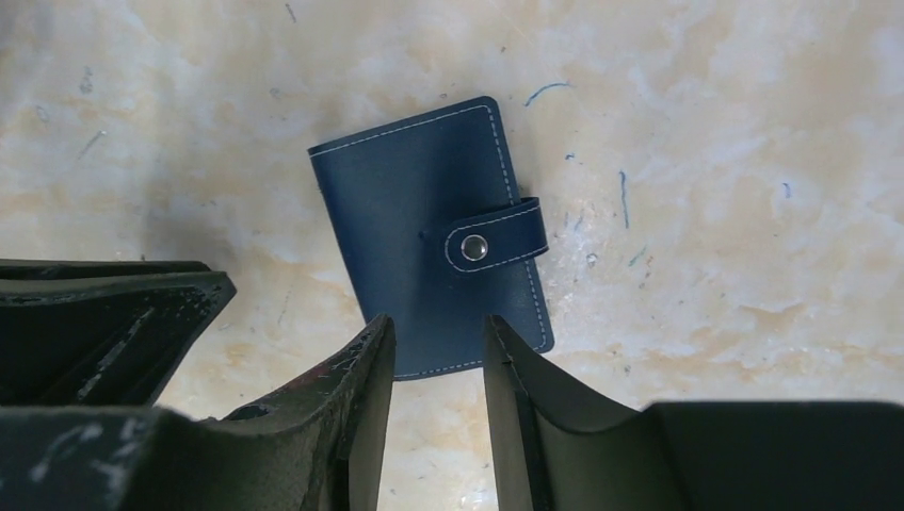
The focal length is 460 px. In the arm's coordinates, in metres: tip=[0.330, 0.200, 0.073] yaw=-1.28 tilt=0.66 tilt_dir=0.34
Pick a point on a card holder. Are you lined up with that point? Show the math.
Card holder: pixel (437, 228)
Where the gripper would land if it went straight down: (445, 288)
Gap right in the image ≈ -0.003 m
Gap up in the image ≈ 0.025 m
Image right, in the arm's axes = (cos(yaw), sin(yaw)) = (cos(-1.28), sin(-1.28)) = (0.287, -0.958)
Image up, in the arm's axes = (-sin(yaw), cos(yaw)) = (0.958, 0.287)
Move = gap right × image right + gap up × image up = -0.003 × (0.287, -0.958) + 0.025 × (0.958, 0.287) = (0.023, 0.010) m
Target = tip + move = (0.330, 0.200) + (0.023, 0.010) = (0.353, 0.210) m
Distance to move = √(0.023² + 0.010²) = 0.025 m
Lined up (within 0.02 m)? 0.025 ≥ 0.02, so no
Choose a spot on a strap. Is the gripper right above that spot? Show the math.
Strap: pixel (497, 238)
Where the gripper would land if it went straight down: (445, 288)
Gap right in the image ≈ 0.019 m
Gap up in the image ≈ 0.022 m
Image right, in the arm's axes = (cos(yaw), sin(yaw)) = (cos(-1.28), sin(-1.28)) = (0.287, -0.958)
Image up, in the arm's axes = (-sin(yaw), cos(yaw)) = (0.958, 0.287)
Move = gap right × image right + gap up × image up = 0.019 × (0.287, -0.958) + 0.022 × (0.958, 0.287) = (0.027, -0.012) m
Target = tip + move = (0.330, 0.200) + (0.027, -0.012) = (0.357, 0.188) m
Distance to move = √(0.027² + (-0.012)²) = 0.030 m
Lined up (within 0.02 m)? 0.030 ≥ 0.02, so no
